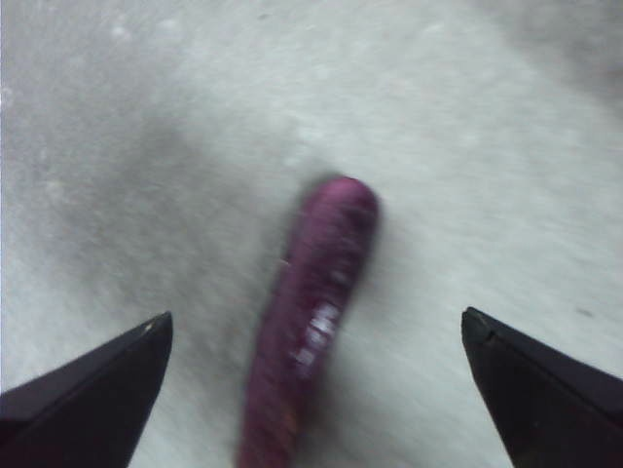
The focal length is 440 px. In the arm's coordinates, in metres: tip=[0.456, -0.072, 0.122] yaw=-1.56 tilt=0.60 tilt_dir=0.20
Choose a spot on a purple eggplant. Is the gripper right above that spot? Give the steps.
Purple eggplant: pixel (336, 226)
Where the gripper would land: (345, 329)
Gap right in the image ~ 0.000 m
Gap up in the image ~ 0.049 m
Image right, in the arm's axes = (cos(yaw), sin(yaw)) = (cos(-1.56), sin(-1.56)) = (0.011, -1.000)
Image up, in the arm's axes = (-sin(yaw), cos(yaw)) = (1.000, 0.011)
Move = gap right * image right + gap up * image up = 0.000 * (0.011, -1.000) + 0.049 * (1.000, 0.011) = (0.049, 0.001) m
New position = tip + move = (0.456, -0.072) + (0.049, 0.001) = (0.505, -0.071) m
Length of the move = sqrt(0.049**2 + 0.001**2) = 0.049 m
Lined up (within 0.02 m)? 0.049 >= 0.02, so no
